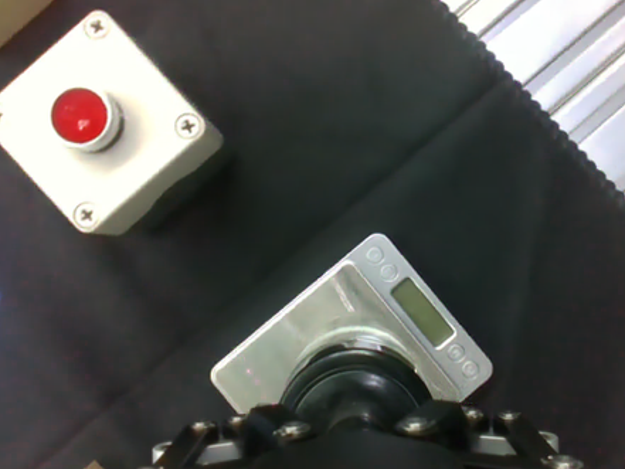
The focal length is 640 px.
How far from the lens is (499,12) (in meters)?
0.377

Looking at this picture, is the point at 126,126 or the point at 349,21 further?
the point at 349,21

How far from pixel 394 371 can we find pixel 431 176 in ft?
0.559

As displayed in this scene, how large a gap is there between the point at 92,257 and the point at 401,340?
0.184m

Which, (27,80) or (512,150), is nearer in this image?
(27,80)

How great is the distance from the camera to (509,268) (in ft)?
1.218

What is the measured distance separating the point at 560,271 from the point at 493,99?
4.31 inches

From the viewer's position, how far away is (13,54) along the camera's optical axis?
1.269ft

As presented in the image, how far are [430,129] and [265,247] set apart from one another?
120 millimetres

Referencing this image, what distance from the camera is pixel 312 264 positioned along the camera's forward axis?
1.237 ft

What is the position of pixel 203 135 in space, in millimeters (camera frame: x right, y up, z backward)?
(-50, 45, -298)

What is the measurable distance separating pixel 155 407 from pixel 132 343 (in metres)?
0.039

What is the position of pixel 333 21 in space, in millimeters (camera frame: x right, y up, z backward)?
(13, 126, -380)

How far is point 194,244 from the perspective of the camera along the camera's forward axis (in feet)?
1.248

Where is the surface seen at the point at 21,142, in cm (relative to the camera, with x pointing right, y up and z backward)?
(-12.9, 4.1, -29.9)

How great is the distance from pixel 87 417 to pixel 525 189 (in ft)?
0.939

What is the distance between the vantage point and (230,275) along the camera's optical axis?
0.379 metres

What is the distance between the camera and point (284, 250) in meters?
0.378

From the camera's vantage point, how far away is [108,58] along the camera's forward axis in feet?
0.979

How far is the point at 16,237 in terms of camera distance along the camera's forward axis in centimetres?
38.4

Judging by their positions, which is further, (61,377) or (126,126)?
(61,377)
